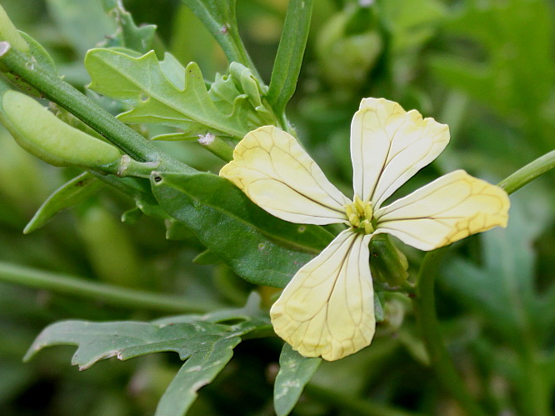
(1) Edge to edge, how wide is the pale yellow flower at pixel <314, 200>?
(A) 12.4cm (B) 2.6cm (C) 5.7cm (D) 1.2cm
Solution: B
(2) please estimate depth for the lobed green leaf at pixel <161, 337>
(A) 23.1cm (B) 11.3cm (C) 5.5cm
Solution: B
